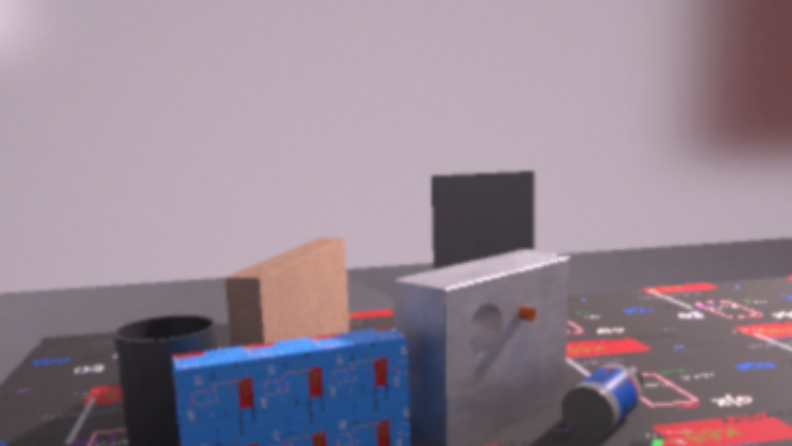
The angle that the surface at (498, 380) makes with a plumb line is 0 deg.
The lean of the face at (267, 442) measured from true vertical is 0 deg.
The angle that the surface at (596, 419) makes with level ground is 90 deg.
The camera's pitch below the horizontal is 8 deg.
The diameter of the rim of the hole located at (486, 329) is 4.7 cm.
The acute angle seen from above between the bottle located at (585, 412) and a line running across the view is 54 deg.
